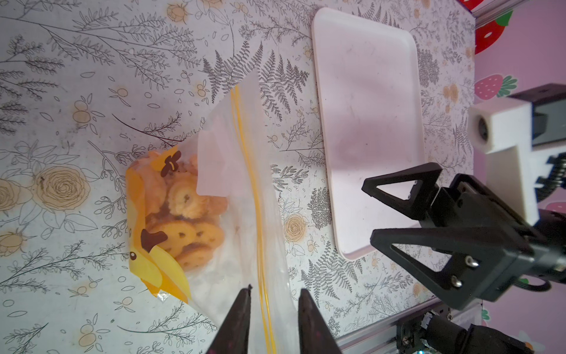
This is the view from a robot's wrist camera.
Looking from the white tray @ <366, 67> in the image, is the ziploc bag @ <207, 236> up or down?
down
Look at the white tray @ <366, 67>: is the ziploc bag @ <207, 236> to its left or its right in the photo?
left
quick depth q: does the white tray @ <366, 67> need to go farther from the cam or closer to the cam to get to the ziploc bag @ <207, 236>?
closer
